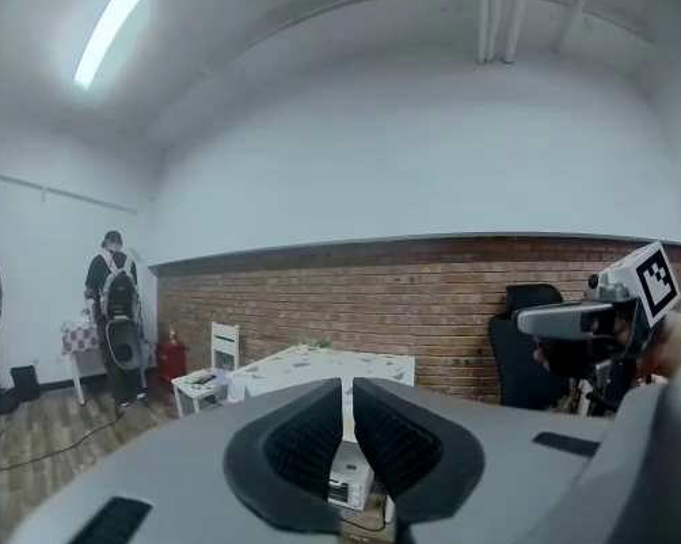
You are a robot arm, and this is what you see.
The table at [327, 368] is how far from the camera? Tell me briefly.
Answer:
37.1 in.
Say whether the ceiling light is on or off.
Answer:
The ceiling light is on.
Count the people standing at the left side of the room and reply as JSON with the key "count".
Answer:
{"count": 1}
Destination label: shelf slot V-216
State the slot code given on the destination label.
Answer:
Slot V-216
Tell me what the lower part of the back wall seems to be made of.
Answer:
It seems to be made of brick.
